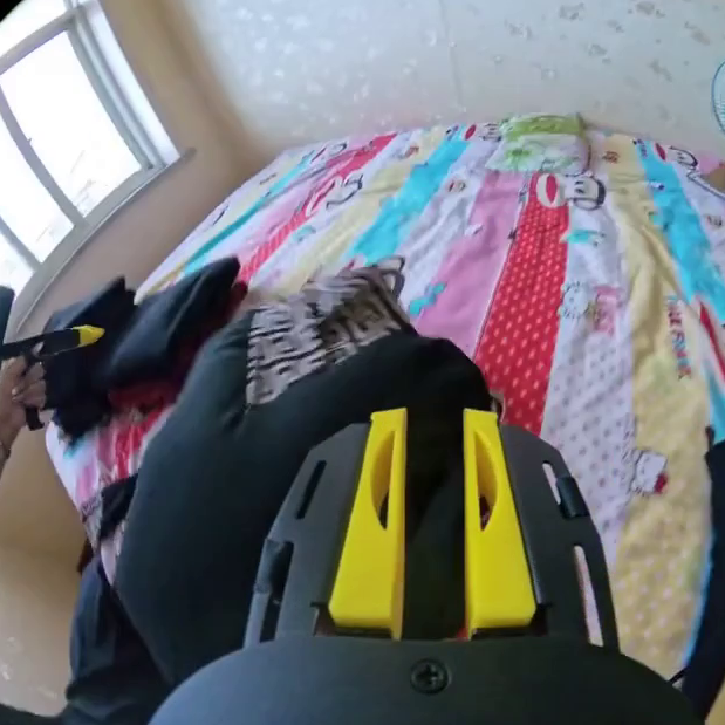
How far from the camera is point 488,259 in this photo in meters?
0.528

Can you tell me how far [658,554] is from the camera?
7.50 inches

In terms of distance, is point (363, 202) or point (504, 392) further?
point (363, 202)

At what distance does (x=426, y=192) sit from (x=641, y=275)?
532 millimetres

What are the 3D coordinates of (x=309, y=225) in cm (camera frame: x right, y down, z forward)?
(-14.3, -35.0, 82.3)

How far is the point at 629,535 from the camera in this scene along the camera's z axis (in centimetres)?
21.6

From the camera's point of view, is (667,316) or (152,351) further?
(152,351)

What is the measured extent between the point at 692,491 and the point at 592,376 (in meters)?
0.182

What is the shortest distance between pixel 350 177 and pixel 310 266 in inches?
18.44

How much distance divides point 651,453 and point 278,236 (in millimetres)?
910

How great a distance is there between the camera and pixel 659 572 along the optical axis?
18.0 centimetres

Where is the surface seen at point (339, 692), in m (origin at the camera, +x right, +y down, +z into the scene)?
(-0.007, 0.050, 0.035)

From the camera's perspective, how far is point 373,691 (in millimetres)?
34

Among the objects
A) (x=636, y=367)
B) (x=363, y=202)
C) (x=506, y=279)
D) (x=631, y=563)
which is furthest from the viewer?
(x=363, y=202)

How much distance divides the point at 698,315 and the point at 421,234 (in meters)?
0.519

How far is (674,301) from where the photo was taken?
13.74 inches

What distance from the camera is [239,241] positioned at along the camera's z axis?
37.00 inches

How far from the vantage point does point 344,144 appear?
1.235 meters

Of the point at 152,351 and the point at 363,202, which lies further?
the point at 363,202

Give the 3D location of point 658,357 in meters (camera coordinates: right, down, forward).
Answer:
(0.375, -0.024, 0.310)

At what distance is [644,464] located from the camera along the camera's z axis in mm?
248

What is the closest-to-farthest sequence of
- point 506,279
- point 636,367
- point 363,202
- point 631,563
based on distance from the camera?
point 631,563 < point 636,367 < point 506,279 < point 363,202

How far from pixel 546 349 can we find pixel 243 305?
1.916 feet
